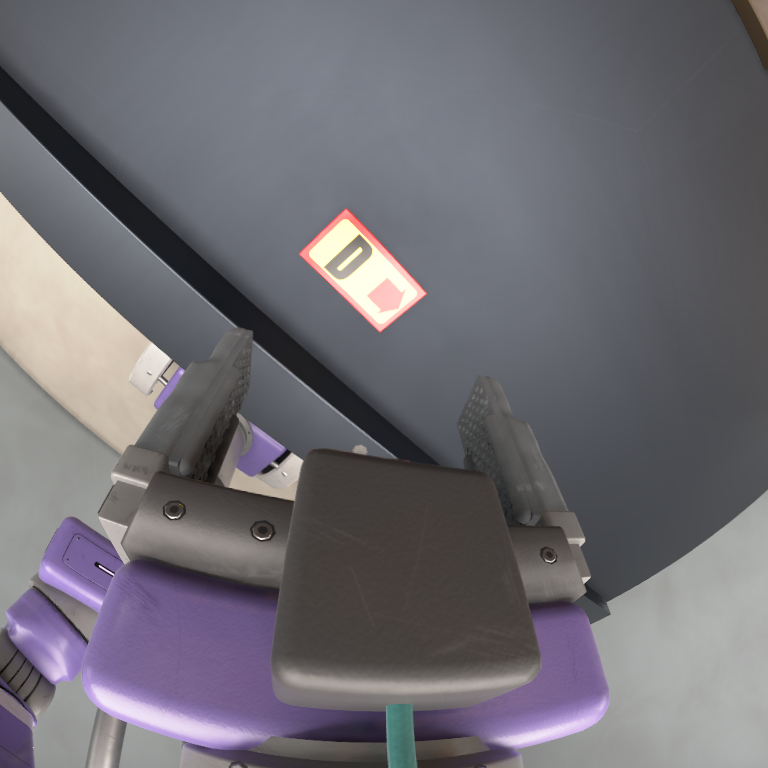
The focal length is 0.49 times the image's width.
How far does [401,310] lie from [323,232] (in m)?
0.095

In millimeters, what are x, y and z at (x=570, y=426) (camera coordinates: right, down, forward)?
(224, 51, 410)

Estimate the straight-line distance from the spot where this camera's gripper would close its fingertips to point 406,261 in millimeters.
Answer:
178

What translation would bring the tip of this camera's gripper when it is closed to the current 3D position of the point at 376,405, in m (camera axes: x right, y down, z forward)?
(0.002, 0.024, 0.224)

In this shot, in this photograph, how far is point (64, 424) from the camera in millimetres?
1236

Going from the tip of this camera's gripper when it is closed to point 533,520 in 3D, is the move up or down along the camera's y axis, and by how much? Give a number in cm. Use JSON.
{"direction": "down", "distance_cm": 4.1}

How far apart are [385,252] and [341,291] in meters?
0.050

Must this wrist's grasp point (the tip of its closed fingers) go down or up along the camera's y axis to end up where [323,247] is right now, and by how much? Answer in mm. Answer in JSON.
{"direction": "up", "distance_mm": 110}

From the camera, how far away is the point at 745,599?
93.1 centimetres

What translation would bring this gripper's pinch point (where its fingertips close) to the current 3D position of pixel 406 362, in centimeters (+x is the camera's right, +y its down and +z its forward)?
(3.1, -1.9, 19.8)

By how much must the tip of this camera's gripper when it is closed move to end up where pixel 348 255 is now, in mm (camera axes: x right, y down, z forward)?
(-20, -104, 136)

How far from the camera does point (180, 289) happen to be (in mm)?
255

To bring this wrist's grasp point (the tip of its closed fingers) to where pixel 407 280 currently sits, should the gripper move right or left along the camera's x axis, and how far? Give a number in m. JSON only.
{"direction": "right", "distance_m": 0.029}

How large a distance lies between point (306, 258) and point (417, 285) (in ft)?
0.315

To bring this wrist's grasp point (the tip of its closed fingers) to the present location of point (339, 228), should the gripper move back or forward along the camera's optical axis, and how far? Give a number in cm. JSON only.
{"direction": "forward", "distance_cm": 12.3}

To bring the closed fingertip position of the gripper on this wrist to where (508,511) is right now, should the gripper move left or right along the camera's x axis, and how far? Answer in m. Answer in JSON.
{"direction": "right", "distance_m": 0.049}

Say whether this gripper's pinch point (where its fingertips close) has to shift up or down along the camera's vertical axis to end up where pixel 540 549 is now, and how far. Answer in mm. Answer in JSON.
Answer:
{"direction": "down", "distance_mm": 39}

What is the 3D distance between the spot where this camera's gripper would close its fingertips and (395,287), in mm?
173

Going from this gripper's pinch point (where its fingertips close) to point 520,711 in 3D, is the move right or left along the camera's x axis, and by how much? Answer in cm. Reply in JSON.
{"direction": "right", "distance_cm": 3.2}

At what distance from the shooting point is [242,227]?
0.914 ft
